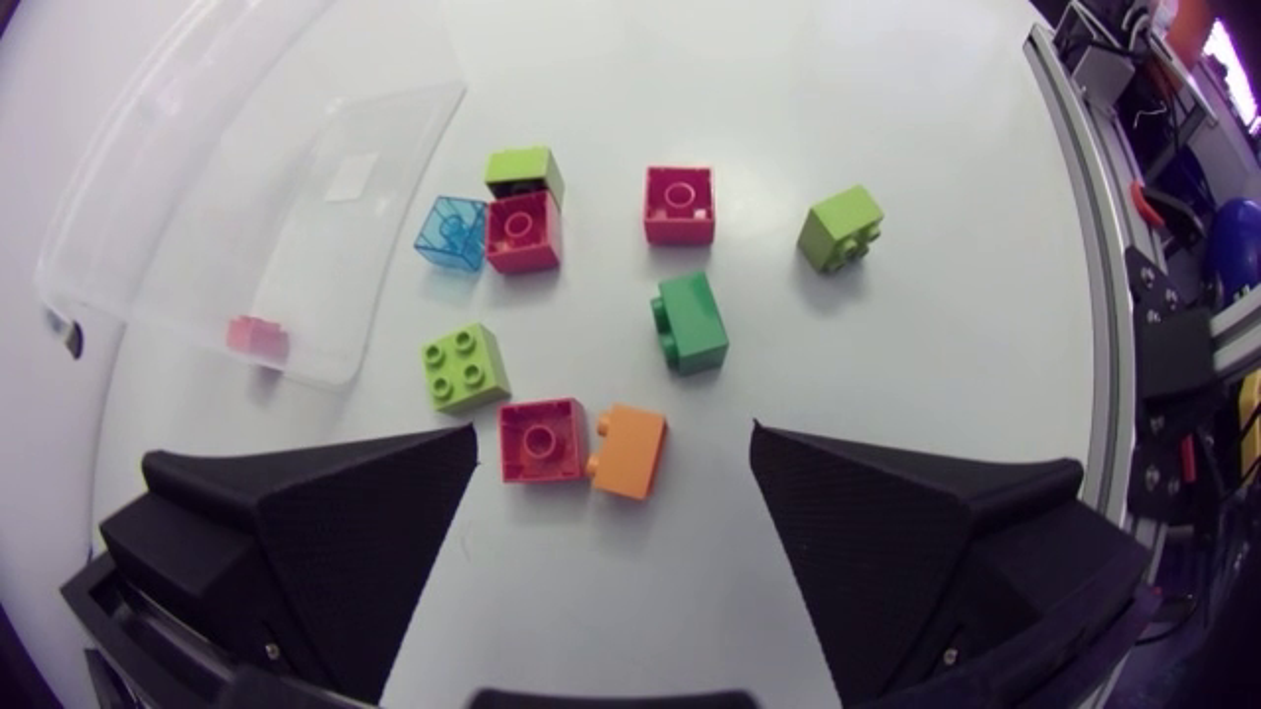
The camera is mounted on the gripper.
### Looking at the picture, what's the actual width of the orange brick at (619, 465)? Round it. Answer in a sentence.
It measures about 2 cm.

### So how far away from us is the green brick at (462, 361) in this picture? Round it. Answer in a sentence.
It's roughly 19 cm from the lens.

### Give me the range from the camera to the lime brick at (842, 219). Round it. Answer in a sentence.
I'd say 17 cm.

